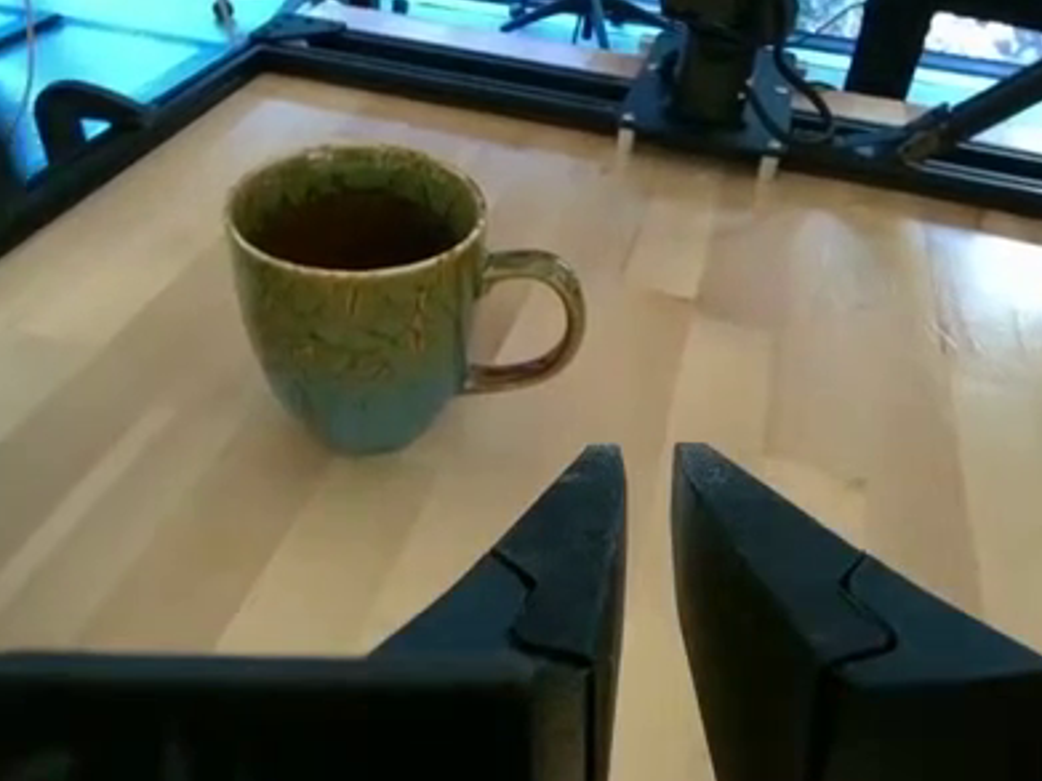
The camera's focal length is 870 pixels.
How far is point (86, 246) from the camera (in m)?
0.495
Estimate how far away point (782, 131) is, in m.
0.630
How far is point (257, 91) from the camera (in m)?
0.675
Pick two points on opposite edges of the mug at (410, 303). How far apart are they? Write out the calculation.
Actual size ≈ 12.0 cm
Edges: (336, 147), (454, 396)
Apparent size = sqrt((454 - 336)^2 + (396 - 147)^2) = 276 px
